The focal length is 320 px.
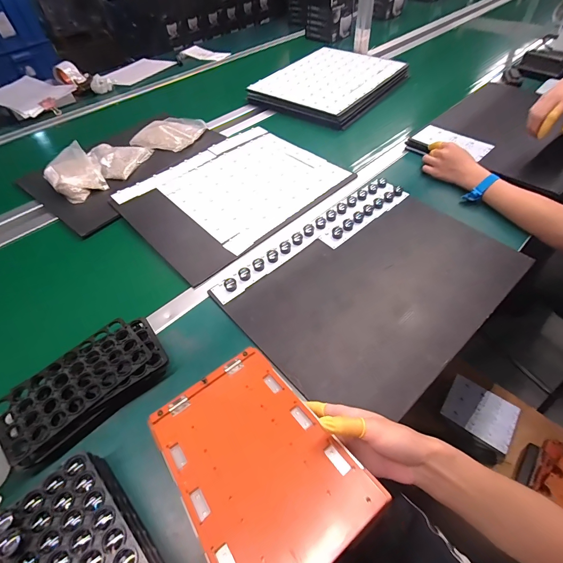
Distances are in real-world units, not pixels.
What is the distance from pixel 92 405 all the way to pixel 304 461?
0.287 metres

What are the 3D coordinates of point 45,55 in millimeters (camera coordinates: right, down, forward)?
(-1388, -1328, 1868)

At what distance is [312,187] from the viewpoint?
747 millimetres

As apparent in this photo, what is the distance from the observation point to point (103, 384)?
43.6cm

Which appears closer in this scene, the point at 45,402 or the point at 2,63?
the point at 45,402

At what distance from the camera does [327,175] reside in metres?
0.772

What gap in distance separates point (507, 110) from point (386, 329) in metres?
1.103

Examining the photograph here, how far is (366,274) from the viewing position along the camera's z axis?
59.2 cm

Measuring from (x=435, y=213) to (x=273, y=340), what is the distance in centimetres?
44.9

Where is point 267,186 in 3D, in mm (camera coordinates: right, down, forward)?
(-34, -227, 761)

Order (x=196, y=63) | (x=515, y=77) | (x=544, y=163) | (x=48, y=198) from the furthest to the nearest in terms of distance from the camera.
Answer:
(x=196, y=63) > (x=515, y=77) > (x=48, y=198) > (x=544, y=163)

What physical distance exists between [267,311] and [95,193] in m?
0.557

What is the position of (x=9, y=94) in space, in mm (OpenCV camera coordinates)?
(-938, -645, 1096)

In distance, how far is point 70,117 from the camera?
113.1 cm

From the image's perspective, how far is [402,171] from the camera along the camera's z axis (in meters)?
0.810

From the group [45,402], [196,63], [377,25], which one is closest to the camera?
[45,402]

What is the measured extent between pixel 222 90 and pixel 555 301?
145.8cm

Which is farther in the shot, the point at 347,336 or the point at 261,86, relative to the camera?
the point at 261,86

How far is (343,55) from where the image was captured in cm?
119.3

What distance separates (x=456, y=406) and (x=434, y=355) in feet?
1.864

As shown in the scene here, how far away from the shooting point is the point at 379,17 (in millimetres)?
1577

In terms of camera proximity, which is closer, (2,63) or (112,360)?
(112,360)

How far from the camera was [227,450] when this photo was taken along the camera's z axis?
14.22 inches
